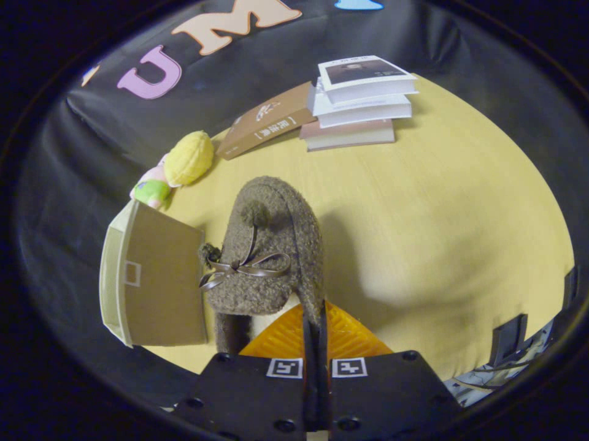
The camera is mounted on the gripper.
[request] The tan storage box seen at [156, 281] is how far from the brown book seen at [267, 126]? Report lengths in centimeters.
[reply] around 39.3 centimeters
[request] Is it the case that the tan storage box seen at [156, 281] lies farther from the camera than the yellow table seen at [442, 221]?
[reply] yep
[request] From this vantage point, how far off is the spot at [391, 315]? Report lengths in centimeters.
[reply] around 20.2 centimeters
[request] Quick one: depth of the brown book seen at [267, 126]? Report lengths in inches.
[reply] around 14.8 inches
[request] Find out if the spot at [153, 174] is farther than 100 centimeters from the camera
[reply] nope
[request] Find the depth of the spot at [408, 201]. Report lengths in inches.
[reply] around 9.8 inches
